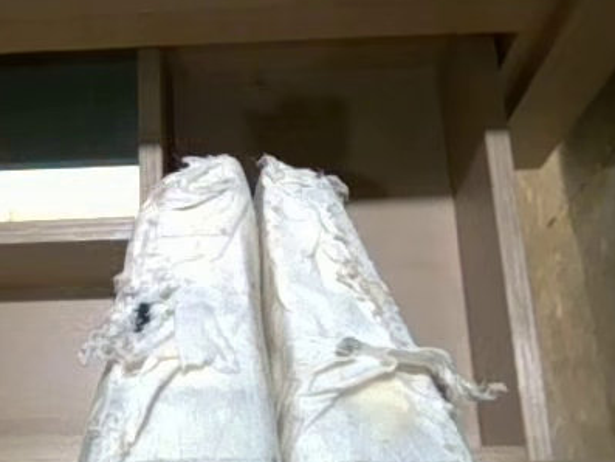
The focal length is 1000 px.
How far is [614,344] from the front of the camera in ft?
2.680

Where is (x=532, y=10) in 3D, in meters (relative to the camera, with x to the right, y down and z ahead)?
(0.147, -0.149, 0.695)

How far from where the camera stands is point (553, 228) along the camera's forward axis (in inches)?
37.24

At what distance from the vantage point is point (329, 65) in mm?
874

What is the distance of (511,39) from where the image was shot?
74.9 centimetres

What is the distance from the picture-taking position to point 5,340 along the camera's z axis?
76.7 cm

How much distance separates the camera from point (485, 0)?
678mm

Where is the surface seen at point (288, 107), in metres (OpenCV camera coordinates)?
(-0.020, -0.107, 0.861)

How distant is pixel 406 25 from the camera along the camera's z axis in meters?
0.703

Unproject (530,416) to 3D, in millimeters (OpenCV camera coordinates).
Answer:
(144, 122, 676)

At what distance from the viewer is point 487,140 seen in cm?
74.8

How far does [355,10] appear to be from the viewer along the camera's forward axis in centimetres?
67.3
